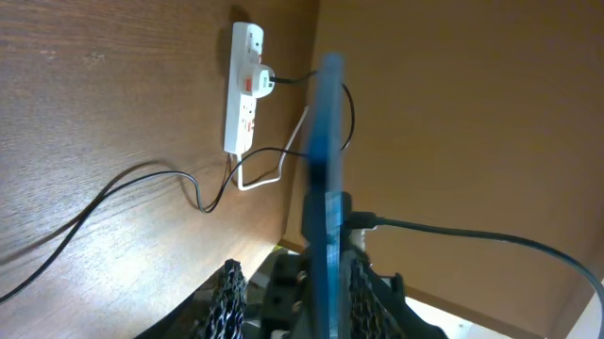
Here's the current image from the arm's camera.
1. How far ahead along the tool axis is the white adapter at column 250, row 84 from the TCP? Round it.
0.39 metres
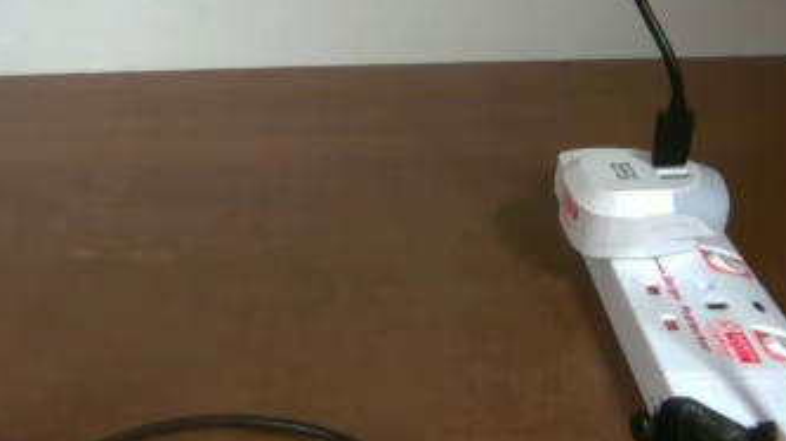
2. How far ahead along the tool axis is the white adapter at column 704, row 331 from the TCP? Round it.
0.18 metres
